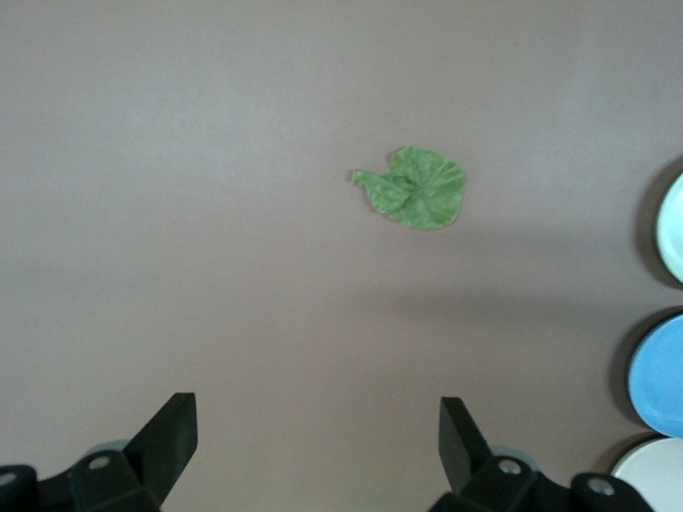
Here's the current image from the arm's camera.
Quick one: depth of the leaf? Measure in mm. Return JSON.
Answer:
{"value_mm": 552}
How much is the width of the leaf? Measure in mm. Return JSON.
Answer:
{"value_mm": 134}
